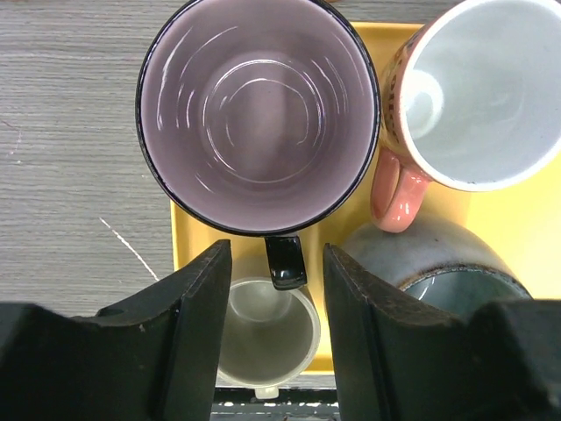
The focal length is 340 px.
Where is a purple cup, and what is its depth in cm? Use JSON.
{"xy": [258, 96], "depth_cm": 19.2}
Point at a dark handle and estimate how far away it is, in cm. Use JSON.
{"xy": [287, 267], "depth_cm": 15.2}
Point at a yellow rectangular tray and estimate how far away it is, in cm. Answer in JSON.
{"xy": [517, 218], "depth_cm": 22.6}
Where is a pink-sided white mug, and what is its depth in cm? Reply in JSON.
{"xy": [472, 87], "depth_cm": 16.8}
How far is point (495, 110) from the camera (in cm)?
15.6
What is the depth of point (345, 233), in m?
0.23
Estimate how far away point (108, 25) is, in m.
0.20
